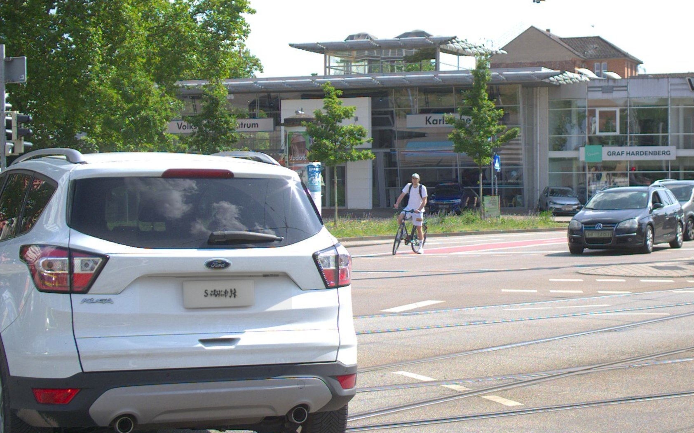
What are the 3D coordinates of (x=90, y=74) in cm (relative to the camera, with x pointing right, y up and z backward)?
(-910, 501, -5003)

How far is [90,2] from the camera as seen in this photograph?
5521 centimetres

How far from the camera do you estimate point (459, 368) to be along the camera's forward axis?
1157cm

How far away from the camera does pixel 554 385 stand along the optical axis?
10579mm

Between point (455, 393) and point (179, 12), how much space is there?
45419mm

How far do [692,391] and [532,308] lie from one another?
6848 millimetres

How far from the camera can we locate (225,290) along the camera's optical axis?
636 centimetres

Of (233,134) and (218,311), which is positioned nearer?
(218,311)

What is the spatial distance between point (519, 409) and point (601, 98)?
69024mm

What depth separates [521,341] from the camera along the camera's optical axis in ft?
44.8

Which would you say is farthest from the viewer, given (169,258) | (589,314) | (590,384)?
(589,314)

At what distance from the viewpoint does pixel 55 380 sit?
623cm

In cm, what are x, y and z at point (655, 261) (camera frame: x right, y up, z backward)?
(556, -81, -2539)

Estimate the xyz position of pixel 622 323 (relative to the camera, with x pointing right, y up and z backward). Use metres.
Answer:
(2.96, -1.15, -15.16)

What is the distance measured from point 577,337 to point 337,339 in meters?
7.93

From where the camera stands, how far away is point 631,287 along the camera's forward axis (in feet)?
66.3

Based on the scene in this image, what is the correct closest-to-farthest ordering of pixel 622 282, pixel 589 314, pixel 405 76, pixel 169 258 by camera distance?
pixel 169 258 < pixel 589 314 < pixel 622 282 < pixel 405 76

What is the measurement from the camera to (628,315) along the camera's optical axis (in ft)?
53.3

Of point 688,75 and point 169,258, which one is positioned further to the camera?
point 688,75

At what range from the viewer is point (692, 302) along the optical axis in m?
17.9

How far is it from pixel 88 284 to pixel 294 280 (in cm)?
93

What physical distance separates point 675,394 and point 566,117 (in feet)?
225

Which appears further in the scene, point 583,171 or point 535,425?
point 583,171
